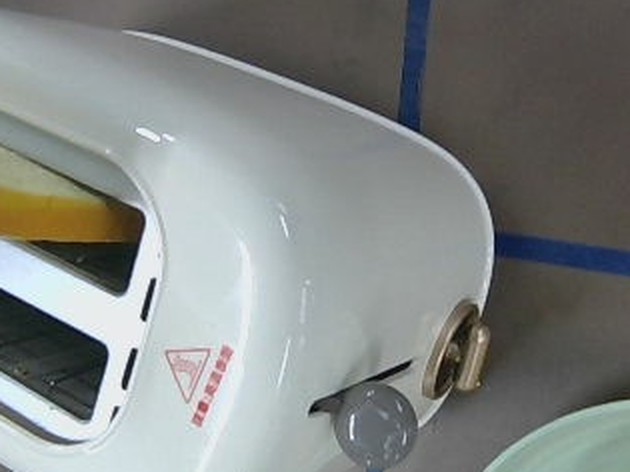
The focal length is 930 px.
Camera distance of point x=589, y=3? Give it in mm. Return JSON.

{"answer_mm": 352}

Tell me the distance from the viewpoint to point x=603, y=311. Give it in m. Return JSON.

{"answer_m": 0.362}

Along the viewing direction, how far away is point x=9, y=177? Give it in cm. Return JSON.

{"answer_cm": 25.4}

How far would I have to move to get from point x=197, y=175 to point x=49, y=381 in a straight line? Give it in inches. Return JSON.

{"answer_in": 3.8}

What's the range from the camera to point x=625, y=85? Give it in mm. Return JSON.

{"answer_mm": 349}

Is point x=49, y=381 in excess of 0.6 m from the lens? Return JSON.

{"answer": false}

